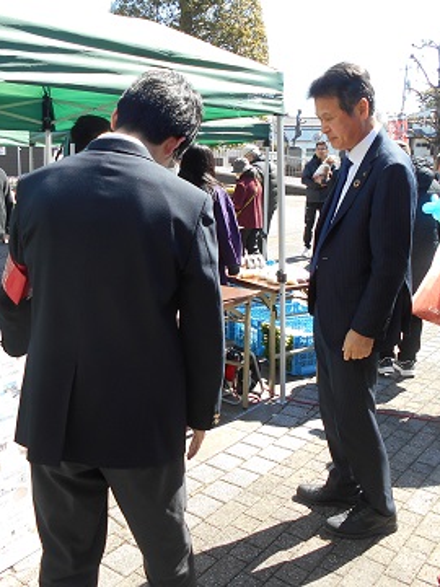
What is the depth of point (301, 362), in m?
5.16
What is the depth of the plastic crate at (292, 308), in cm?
585.5
